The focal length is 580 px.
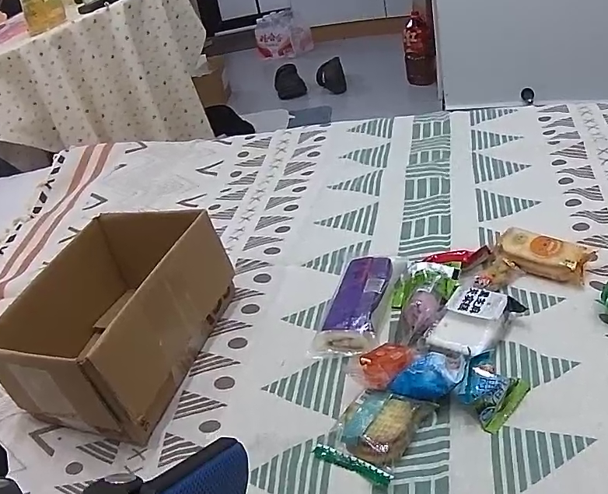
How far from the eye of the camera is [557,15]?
1.527 metres

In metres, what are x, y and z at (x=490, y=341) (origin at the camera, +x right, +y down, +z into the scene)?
(0.142, 0.072, 0.426)

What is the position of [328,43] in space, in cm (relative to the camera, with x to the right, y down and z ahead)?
(9.0, -103.2, 282.8)

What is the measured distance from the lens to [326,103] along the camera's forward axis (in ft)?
7.181

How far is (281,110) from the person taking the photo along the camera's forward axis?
221.6 centimetres

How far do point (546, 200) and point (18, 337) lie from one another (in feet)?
1.845

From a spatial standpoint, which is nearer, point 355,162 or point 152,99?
point 355,162

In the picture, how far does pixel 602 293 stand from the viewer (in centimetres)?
43.2

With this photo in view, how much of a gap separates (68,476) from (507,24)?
5.415ft

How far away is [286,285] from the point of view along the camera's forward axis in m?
0.579

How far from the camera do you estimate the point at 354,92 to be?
223.0 centimetres

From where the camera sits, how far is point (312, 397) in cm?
44.6

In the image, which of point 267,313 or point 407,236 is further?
point 407,236

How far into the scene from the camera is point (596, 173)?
2.029 feet

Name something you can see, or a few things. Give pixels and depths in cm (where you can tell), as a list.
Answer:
- white packet (475, 309): 44.4 cm
- empty open cardboard box (113, 317)
- orange biscuit pack (545, 250): 49.5 cm
- small round table (82, 71): 105.3 cm
- purple bar (358, 293): 50.1 cm
- thin green stick (352, 464): 38.2 cm

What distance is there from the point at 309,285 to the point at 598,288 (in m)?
0.273

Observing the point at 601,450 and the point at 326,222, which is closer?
the point at 601,450

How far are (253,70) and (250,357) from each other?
241.8cm
